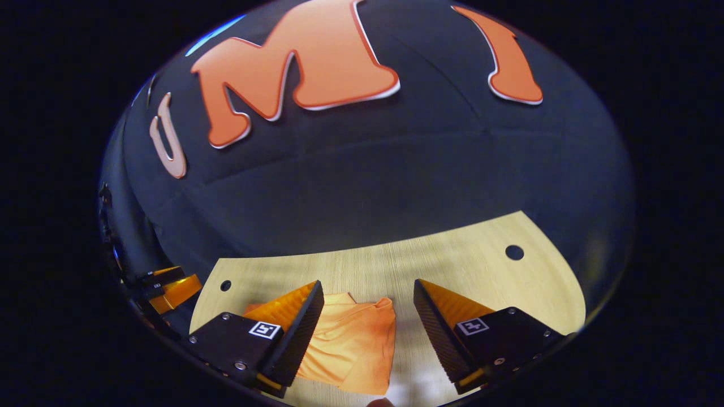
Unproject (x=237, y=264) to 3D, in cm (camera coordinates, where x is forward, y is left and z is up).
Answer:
(47.1, 41.8, -21.3)

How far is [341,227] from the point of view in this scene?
40.5 cm

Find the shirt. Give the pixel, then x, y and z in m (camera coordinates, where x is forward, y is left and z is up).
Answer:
(356, 339), at (0.232, 0.011, -0.252)

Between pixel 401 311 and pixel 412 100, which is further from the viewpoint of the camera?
pixel 401 311

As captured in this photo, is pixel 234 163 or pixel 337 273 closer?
pixel 234 163

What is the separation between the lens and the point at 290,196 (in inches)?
13.51

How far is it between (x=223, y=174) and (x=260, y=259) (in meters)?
0.32

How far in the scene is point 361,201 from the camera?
1.158 ft

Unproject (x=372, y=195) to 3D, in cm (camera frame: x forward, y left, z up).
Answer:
(34.3, -1.7, 2.7)

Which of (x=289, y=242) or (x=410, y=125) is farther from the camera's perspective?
(x=289, y=242)

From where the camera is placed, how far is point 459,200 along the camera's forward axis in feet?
1.16

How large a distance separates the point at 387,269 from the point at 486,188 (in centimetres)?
29.8

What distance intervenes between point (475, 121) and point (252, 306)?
0.64m

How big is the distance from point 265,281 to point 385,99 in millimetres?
529

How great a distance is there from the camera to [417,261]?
380 millimetres

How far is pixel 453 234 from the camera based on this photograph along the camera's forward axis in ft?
1.36

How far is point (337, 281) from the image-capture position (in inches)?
14.86

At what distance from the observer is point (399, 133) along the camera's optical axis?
0.25 metres
